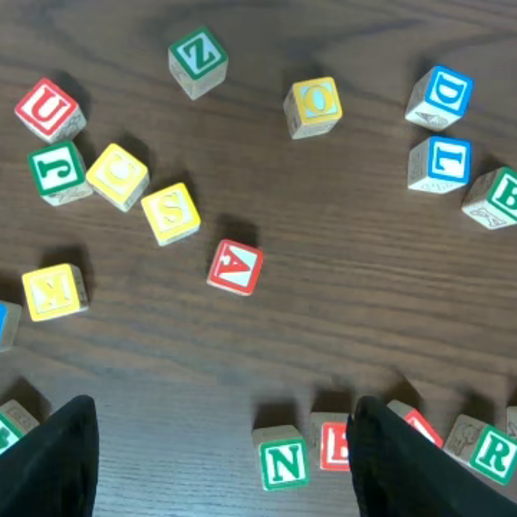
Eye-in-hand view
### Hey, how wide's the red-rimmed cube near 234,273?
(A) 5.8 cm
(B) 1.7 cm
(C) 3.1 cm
C

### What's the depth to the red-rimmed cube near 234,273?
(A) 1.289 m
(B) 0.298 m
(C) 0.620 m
B

